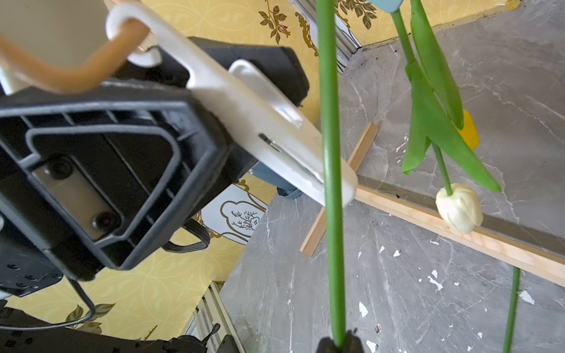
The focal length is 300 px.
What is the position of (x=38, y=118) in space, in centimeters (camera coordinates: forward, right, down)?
(10.6, -7.3, -1.6)

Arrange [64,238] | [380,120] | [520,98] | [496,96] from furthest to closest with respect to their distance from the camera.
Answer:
[380,120], [496,96], [520,98], [64,238]

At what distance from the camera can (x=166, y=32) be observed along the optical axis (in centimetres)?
8.8

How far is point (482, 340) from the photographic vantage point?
26.9cm

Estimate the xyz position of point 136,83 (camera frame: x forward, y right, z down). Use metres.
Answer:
(0.095, -0.041, -0.025)

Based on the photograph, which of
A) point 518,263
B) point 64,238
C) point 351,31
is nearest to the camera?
point 64,238

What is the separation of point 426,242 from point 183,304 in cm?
68.6

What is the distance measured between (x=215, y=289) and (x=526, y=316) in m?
0.70

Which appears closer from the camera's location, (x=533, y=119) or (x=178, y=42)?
(x=178, y=42)

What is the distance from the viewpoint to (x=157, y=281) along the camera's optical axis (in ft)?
2.62

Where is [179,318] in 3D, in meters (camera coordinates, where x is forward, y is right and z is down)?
(0.838, -0.262, 0.352)

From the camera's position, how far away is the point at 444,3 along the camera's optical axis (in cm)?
56.0

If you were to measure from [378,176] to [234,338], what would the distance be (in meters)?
0.42

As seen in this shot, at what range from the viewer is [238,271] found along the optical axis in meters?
0.75

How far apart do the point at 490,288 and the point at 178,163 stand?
33.7 centimetres

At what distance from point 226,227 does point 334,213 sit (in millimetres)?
786

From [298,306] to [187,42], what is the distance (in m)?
0.49

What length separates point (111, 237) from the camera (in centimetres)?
11.6

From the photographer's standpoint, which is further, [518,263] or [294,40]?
[294,40]

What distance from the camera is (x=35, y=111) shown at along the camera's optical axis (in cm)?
10.0

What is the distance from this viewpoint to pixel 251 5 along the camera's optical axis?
0.77 m

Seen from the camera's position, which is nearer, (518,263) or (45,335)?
(518,263)

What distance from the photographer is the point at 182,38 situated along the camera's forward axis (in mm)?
90
